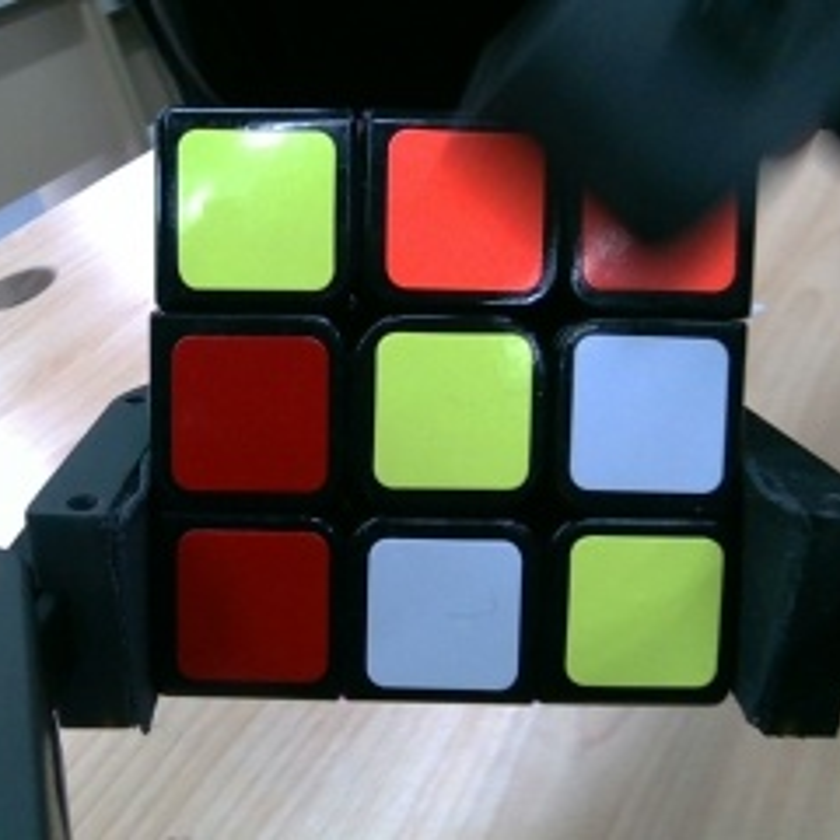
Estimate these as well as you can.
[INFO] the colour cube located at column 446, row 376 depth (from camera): 78 millimeters
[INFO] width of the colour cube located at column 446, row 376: 61 millimeters
